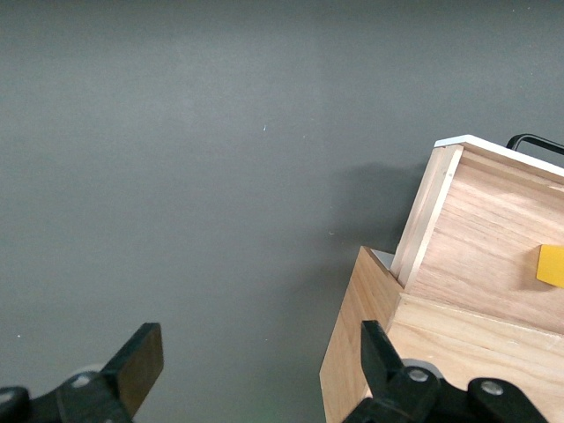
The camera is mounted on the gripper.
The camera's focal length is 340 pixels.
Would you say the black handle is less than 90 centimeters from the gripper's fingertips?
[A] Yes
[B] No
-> [A]
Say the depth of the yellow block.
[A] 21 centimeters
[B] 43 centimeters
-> [B]
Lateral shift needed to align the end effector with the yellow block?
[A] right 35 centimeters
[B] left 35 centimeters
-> [A]
